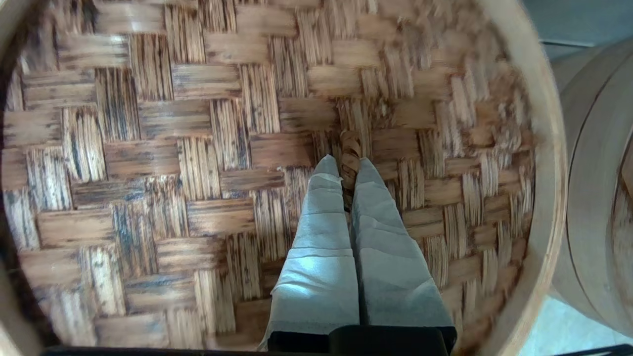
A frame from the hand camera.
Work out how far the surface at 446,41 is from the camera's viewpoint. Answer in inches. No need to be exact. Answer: 6 in
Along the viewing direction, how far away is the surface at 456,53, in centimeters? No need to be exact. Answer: 15 cm
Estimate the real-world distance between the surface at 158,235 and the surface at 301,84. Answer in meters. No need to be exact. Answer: 0.08 m
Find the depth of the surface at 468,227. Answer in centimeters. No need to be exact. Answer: 16 cm
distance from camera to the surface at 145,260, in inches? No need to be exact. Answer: 5 in
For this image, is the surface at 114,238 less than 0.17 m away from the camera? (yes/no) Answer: yes
